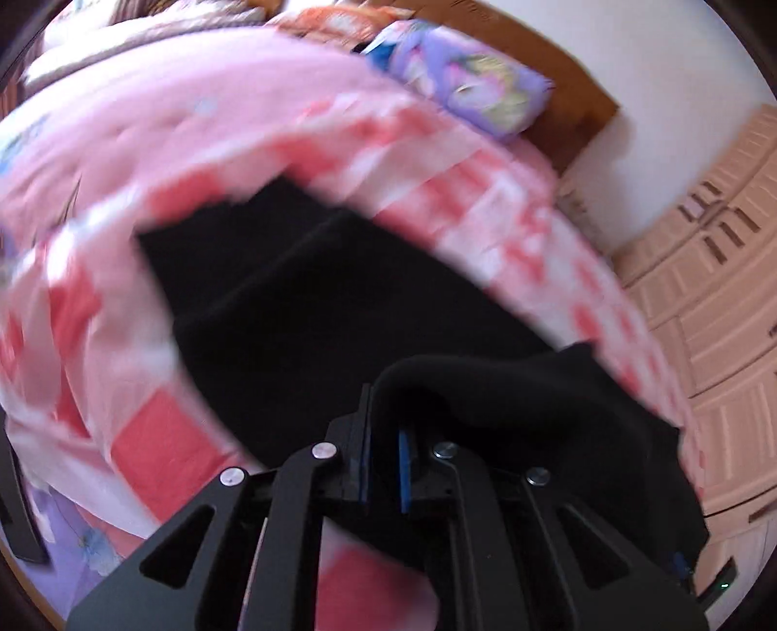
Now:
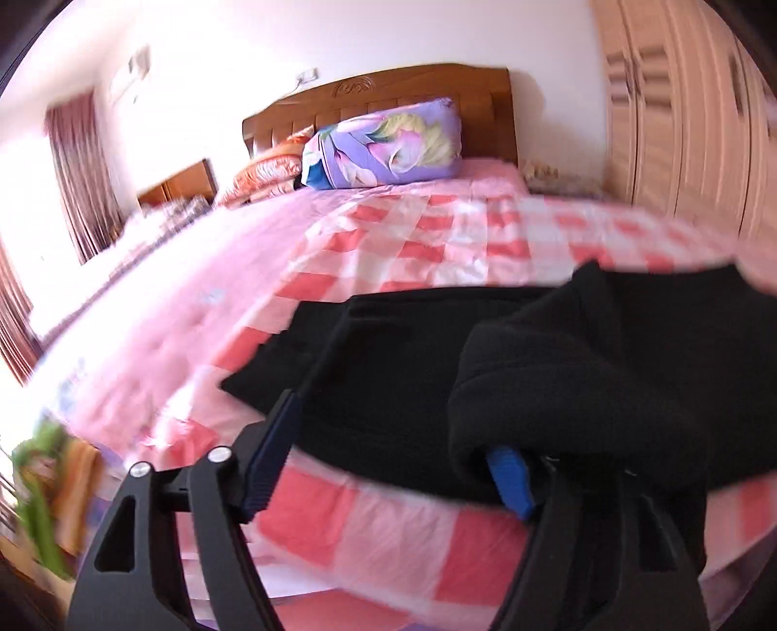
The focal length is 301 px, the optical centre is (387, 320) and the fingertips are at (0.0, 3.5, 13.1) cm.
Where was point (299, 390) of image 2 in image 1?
[219, 300]
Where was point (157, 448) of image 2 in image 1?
[41, 276]
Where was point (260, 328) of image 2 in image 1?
[220, 180]
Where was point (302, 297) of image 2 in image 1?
[290, 167]
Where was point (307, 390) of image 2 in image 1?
[228, 304]
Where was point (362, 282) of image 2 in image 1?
[365, 191]
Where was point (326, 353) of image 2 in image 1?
[275, 267]
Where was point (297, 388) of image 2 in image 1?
[219, 296]
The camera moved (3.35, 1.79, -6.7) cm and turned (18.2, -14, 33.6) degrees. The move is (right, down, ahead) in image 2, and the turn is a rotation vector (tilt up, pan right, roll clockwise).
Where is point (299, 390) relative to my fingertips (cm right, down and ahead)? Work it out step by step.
In image 1: (219, 300)
Lens distortion: significant, but it mostly cancels in the depth
With the camera's turn undone = (219, 300) rotated by (-18.2, 14, -33.6) degrees = (337, 465)
Disparity in y = 465 − 390 = 75 px
Pixels from centre = 465 − 320 = 145 px
Depth = (focal length × move down − pixels from centre × move ahead) / disparity = (301 × 1.79 − 145 × (-6.7)) / 75 = (538.79 − (-971.5)) / 75 = 1510.29 / 75 = 20.1 cm
Right of the camera ≈ -6.2 cm
Down from the camera ≈ 4.9 cm
Offset = (right, down, depth) − fingertips = (-6.2, 4.9, 20.1) − (0.0, 3.5, 13.1) = (-6.2, 1.4, 7.0) cm
Would the fingertips close on that exact spot? no
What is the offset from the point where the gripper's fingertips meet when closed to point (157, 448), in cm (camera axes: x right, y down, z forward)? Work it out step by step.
In image 1: (41, 276)
Lens distortion: too large to triangulate
Depth by eye ≈ 20.7 cm
Right of the camera ≈ -22.2 cm
Down from the camera ≈ 12.4 cm
Offset = (right, down, depth) − fingertips = (-22.2, 12.4, 20.7) − (0.0, 3.5, 13.1) = (-22.2, 8.9, 7.6) cm
Would the fingertips close on that exact spot? no
